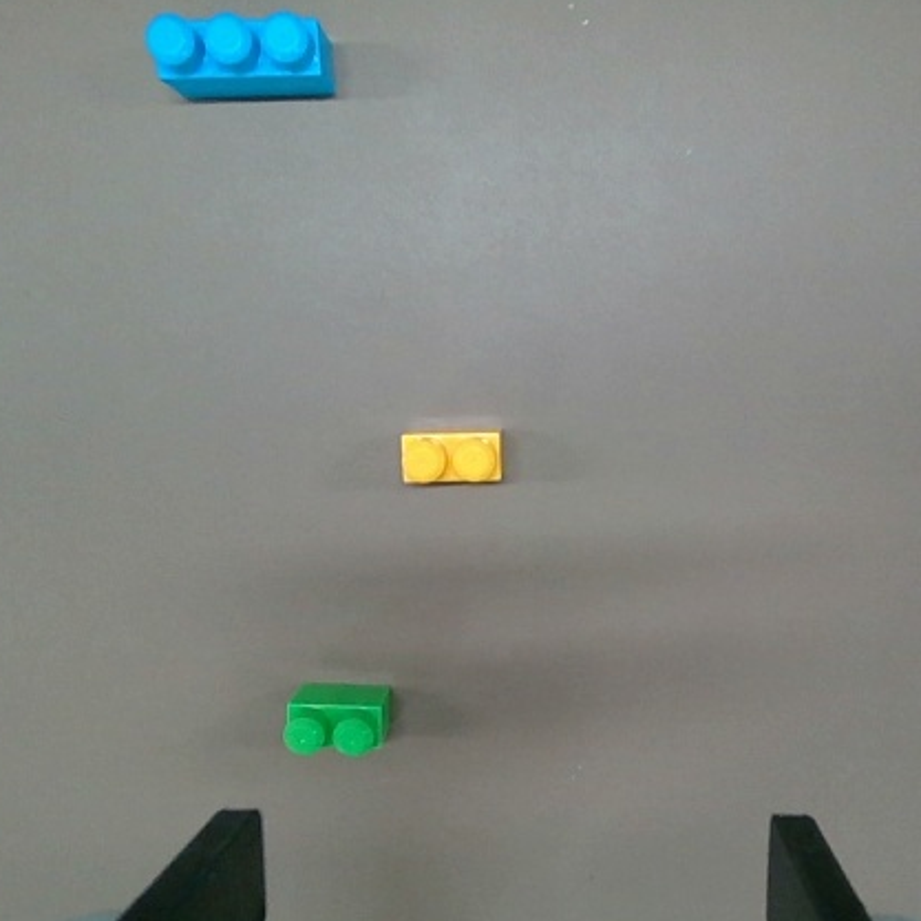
To fit around the blue three-stud brick near (226, 56), the fingers should spread 0.047 meters.
Taking its longest dimension, the blue three-stud brick near (226, 56) measures about 0.100 meters.
The camera's distance to the blue three-stud brick near (226, 56) comes out to 0.488 meters.
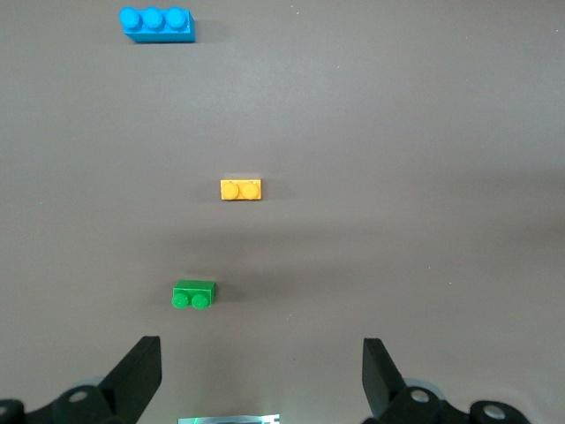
To fit around the green brick near (195, 293), the fingers should spread 0.066 meters.
The camera's distance to the yellow block near (234, 189) comes out to 0.530 meters.
